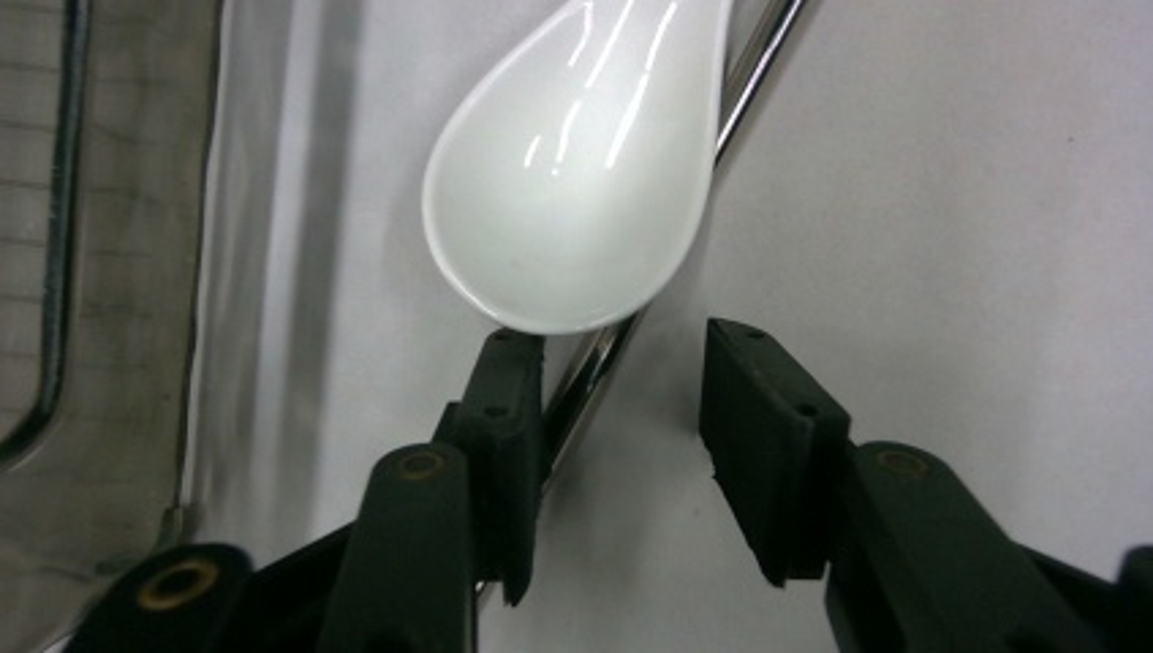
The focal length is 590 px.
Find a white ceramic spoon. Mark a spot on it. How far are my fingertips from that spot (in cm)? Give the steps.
Where the fingertips would meet: at (626, 366), depth ≈ 11.4 cm
White ceramic spoon: at (569, 170), depth ≈ 10.2 cm
Forward = object depth − fingertip depth = 10.2 − 11.4 = -1.2 cm
Right of the fingertips ≈ -1.1 cm
Down from the fingertips ≈ -3.5 cm
Total distance = √(forward² + right² + down²) = √((-1.2)² + (-1.1)² + (-3.5)²) = 3.9 cm
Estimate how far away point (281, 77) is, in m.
0.11
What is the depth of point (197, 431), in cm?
11.2
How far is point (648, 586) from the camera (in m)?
0.11
